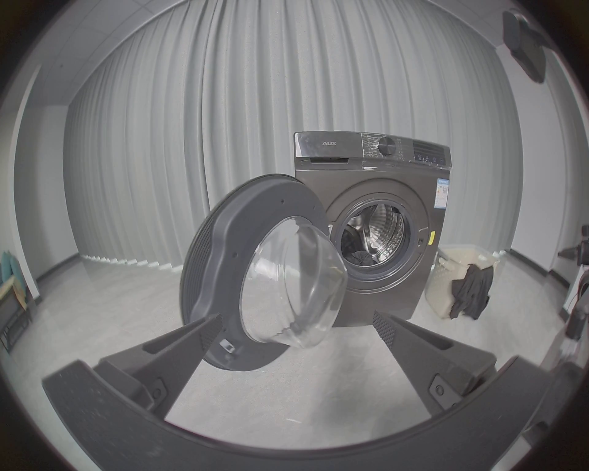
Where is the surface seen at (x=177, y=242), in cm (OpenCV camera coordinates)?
(-100.3, 6.5, 117.5)

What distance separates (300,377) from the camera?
491 mm

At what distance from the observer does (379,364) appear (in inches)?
19.54

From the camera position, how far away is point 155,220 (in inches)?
43.97

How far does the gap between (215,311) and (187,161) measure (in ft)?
3.803

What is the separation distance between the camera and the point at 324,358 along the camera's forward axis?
56.4 cm

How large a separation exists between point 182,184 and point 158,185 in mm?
286

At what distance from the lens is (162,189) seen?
1.017m

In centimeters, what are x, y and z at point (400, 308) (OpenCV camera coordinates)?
(51.5, 36.0, 64.0)

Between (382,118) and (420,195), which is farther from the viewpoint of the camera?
(382,118)

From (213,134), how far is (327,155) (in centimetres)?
88.8

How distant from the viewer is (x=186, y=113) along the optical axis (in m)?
0.810

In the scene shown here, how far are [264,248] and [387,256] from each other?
628 millimetres

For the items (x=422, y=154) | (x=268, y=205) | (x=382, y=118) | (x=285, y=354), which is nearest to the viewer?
(x=268, y=205)

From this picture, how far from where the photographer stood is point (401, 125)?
83.1 cm

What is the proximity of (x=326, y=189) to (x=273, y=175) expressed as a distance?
0.264 m

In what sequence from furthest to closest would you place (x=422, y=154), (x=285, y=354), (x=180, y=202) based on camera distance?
1. (x=180, y=202)
2. (x=285, y=354)
3. (x=422, y=154)

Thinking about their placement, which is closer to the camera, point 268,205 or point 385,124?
point 268,205

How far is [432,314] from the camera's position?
0.677 metres

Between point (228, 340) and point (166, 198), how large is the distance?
1309mm

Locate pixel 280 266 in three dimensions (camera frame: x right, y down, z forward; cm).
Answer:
(-2.4, 5.7, 27.4)

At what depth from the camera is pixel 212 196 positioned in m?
1.016
